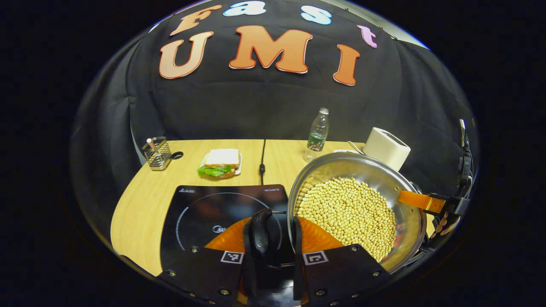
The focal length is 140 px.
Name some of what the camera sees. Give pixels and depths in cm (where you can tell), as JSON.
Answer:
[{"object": "black induction cooktop", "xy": [200, 209]}, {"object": "steel pot", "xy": [375, 170], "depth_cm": 21.1}]

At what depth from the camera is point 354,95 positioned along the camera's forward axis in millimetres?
607

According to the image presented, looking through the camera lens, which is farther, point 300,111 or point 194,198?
point 300,111

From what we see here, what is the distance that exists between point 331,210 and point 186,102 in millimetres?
782

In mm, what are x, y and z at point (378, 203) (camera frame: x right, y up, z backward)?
(203, -102, -187)

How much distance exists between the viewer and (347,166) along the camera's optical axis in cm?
22.8

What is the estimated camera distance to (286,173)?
0.436 meters

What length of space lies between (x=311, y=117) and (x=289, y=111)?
0.407ft

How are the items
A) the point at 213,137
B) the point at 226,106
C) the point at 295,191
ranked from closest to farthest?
the point at 295,191
the point at 226,106
the point at 213,137

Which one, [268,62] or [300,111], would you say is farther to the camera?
[300,111]

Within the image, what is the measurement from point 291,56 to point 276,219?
28.10 inches

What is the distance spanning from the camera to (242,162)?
0.476 metres

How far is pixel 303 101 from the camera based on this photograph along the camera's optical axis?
623 millimetres

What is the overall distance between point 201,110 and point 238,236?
0.701 m

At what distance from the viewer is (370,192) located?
8.19 inches

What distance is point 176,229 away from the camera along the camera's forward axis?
15.7 centimetres

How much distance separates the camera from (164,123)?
613mm

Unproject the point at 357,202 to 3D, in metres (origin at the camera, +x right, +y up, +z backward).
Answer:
(0.150, -0.093, -0.193)
